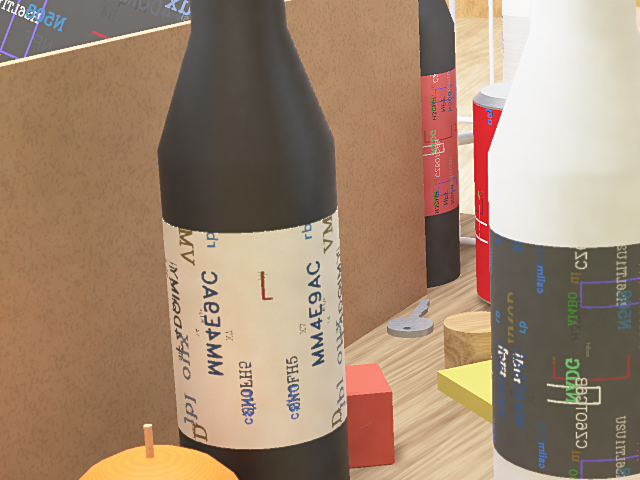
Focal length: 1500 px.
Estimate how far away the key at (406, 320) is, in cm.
77.0
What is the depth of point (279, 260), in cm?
48.8
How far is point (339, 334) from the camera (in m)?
0.515
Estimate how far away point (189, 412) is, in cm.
51.2
